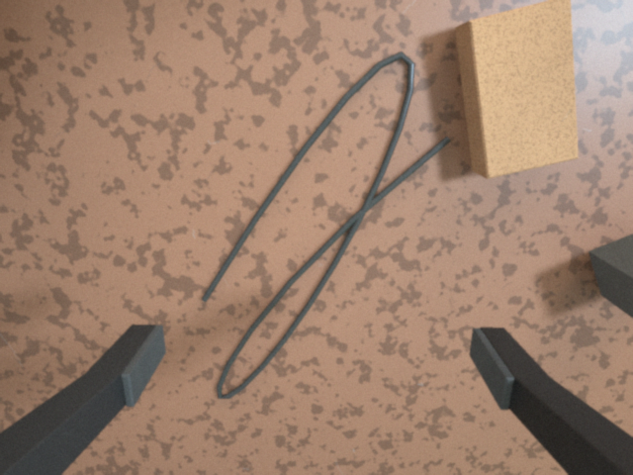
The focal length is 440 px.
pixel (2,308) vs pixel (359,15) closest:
pixel (359,15)
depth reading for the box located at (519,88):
19.3 cm
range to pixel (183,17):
20.5 cm
